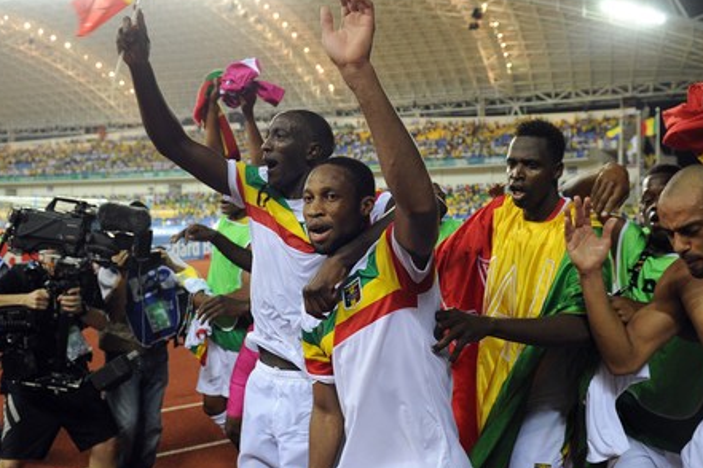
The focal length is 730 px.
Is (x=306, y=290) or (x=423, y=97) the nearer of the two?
(x=306, y=290)

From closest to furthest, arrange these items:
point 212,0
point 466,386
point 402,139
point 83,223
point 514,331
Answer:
point 402,139 → point 514,331 → point 466,386 → point 83,223 → point 212,0

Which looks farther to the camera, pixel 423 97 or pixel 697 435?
pixel 423 97

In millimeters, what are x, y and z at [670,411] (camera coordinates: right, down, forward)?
(1560, 869, 3510)

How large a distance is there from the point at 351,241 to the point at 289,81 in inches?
1429

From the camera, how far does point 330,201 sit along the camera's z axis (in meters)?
2.46

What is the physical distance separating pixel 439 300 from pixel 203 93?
2.71 m

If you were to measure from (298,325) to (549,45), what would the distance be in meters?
29.3

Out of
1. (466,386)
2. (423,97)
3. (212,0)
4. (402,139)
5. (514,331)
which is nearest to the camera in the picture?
(402,139)

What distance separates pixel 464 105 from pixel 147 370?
112ft

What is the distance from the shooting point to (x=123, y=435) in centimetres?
515

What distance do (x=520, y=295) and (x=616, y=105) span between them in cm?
3424

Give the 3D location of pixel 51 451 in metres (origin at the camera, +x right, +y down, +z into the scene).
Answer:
(-2.65, 1.93, 6.53)

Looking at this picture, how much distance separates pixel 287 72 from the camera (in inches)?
1463

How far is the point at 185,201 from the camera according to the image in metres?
41.3

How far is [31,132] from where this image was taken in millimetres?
48829

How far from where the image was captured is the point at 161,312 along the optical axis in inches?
203

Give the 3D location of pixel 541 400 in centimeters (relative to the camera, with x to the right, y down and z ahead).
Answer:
(88, 77, 335)

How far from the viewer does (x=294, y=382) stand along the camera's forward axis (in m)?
3.47

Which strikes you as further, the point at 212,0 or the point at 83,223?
the point at 212,0

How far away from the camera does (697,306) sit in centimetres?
288

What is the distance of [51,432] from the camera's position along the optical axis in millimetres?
4560

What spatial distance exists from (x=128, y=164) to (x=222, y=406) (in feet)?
129
